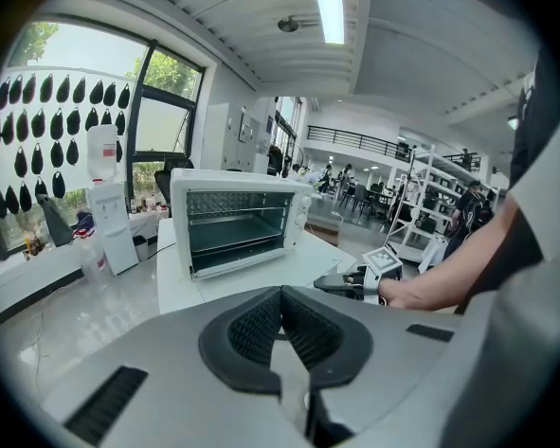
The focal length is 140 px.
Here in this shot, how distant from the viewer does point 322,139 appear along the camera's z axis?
4.287 meters

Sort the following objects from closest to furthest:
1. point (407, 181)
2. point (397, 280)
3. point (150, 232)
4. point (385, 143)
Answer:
point (397, 280)
point (150, 232)
point (407, 181)
point (385, 143)

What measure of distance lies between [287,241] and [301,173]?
31.3 centimetres

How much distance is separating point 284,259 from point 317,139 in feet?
16.454

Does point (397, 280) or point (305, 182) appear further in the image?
point (305, 182)

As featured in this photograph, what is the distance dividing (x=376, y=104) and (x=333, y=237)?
8.325ft

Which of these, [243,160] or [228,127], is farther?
[243,160]

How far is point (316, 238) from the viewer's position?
2.420ft

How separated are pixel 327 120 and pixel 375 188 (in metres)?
2.827

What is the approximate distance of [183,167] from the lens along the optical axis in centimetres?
134.5

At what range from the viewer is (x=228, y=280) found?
0.379 m

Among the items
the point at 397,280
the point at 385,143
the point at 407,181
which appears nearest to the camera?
the point at 397,280

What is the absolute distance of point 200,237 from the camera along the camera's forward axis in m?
0.409

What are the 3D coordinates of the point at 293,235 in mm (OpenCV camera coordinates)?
(49, 42, 529)

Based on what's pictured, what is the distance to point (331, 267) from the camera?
51.9 cm

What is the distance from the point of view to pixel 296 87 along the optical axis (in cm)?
210.0

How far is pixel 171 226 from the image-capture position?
0.577 m

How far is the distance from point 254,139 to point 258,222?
222.9 cm

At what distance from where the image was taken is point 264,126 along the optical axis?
10.369 feet

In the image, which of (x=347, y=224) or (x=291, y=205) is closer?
(x=291, y=205)

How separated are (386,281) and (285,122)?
5.308 m

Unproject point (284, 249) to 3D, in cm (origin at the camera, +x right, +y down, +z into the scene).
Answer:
(1.8, 9.8, 53.9)

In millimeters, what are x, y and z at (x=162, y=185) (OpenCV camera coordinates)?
(-1133, -366, 1123)
